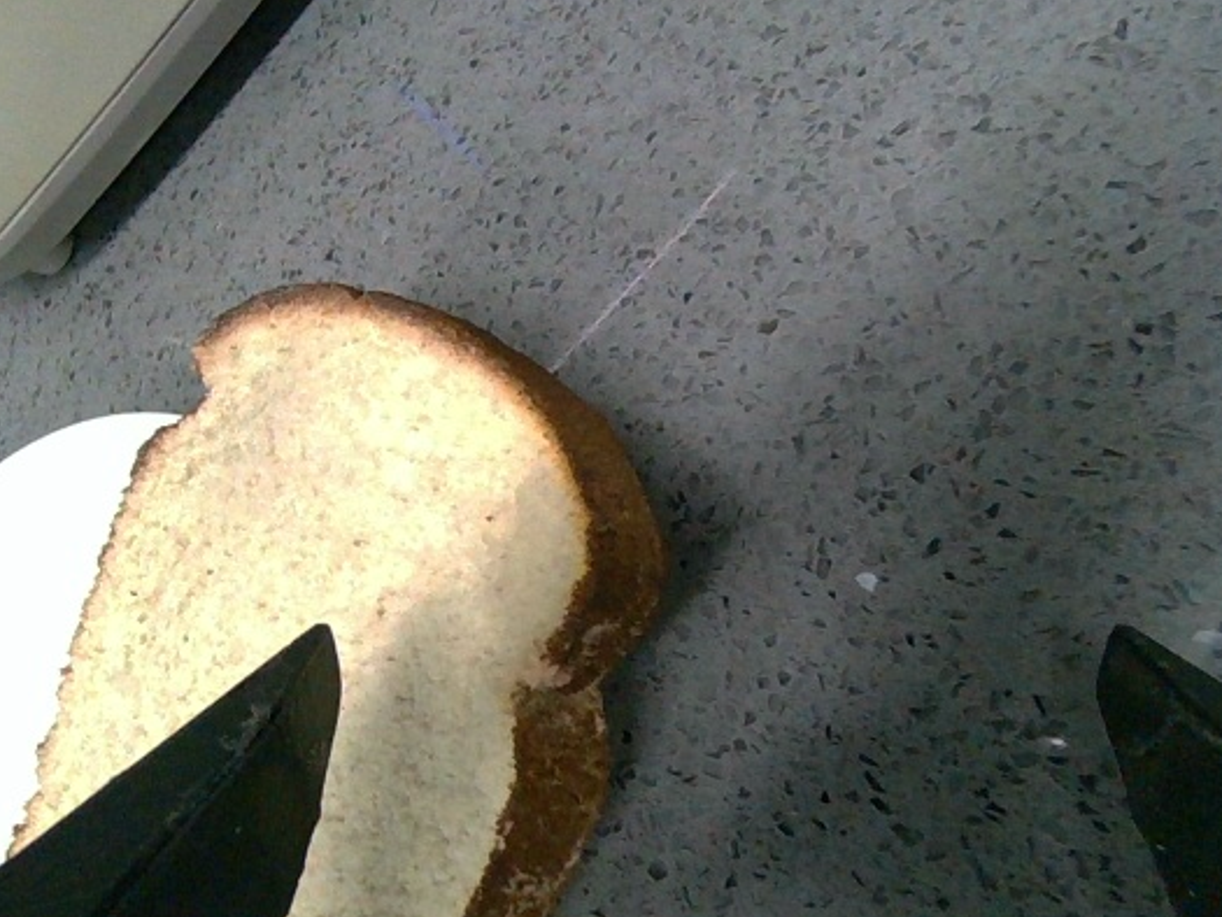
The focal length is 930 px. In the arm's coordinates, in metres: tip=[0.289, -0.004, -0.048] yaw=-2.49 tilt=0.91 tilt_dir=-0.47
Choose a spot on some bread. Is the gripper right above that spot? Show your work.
Bread: at (347, 573)
Where the gripper would land: (809, 663)
Error right in the picture ≈ -0.056 m
Error up in the picture ≈ 0.011 m
Picture right, in the arm's axes = (cos(yaw), sin(yaw)) = (cos(-2.49), sin(-2.49)) = (-0.795, -0.606)
Picture up, in the arm's axes = (-sin(yaw), cos(yaw)) = (0.606, -0.795)
Move = error right * picture right + error up * picture up = -0.056 * (-0.795, -0.606) + 0.011 * (0.606, -0.795) = (0.051, 0.025) m
Goal = tip + move = (0.289, -0.004) + (0.051, 0.025) = (0.340, 0.021) m
Distance to move = sqrt(0.051^2 + 0.025^2) = 0.057 m
Lined up (within 0.02 m)? 0.057 >= 0.02, so no
